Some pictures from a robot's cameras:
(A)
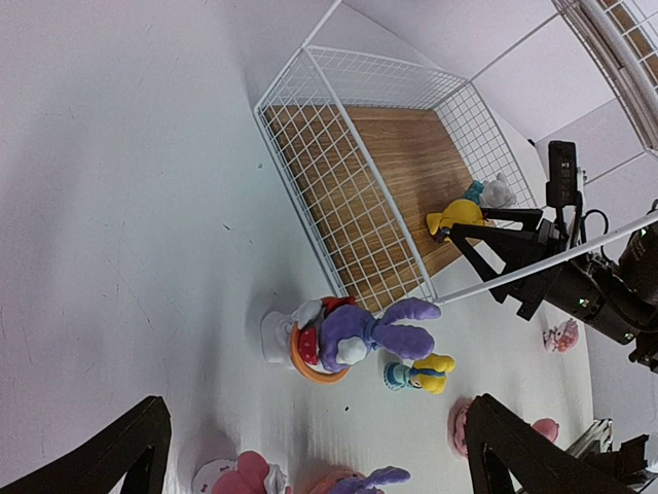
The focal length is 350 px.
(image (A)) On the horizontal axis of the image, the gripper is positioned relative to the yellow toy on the left.
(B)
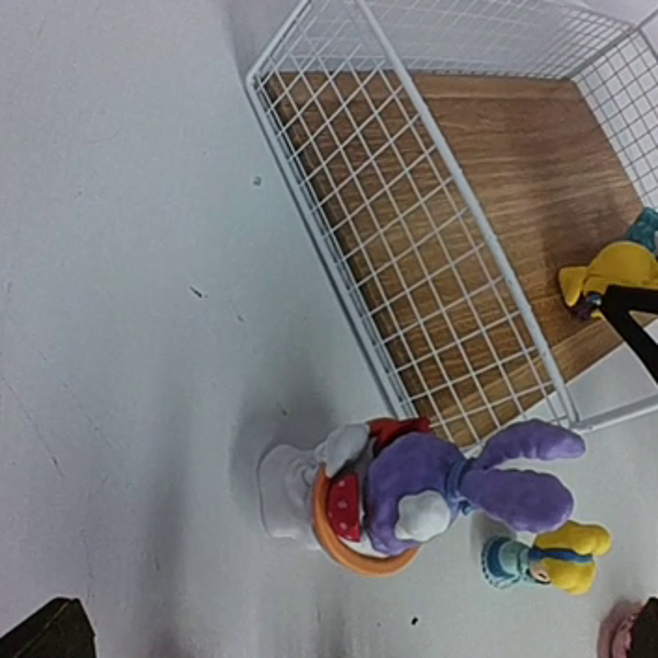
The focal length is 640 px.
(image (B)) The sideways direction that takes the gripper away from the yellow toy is left.
